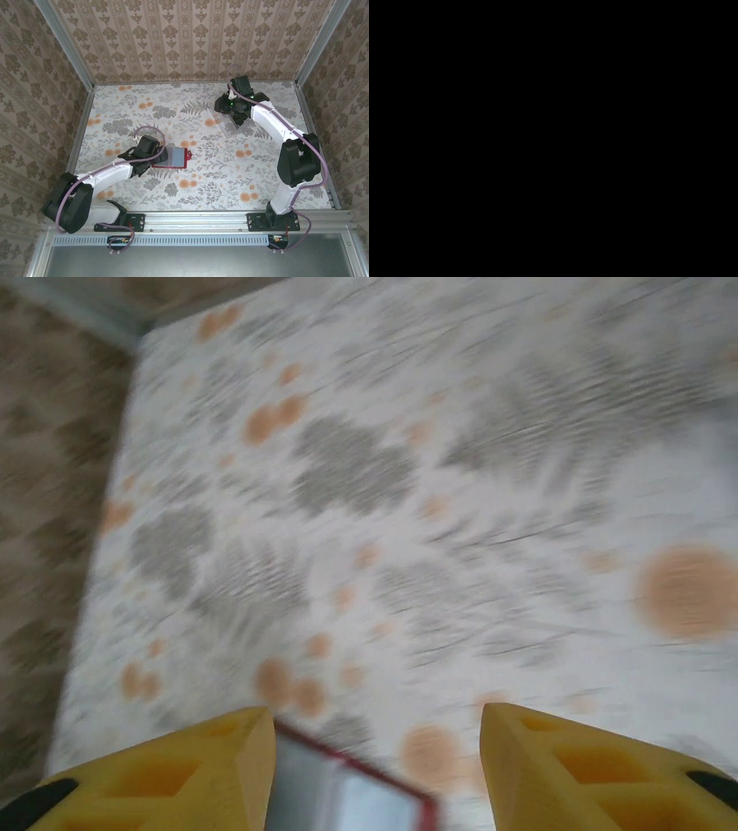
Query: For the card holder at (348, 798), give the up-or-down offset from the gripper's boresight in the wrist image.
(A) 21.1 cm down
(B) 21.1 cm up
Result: (A) 21.1 cm down
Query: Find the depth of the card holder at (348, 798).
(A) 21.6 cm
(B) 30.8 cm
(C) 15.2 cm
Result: (B) 30.8 cm
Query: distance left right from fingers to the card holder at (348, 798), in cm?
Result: 1.7 cm to the left
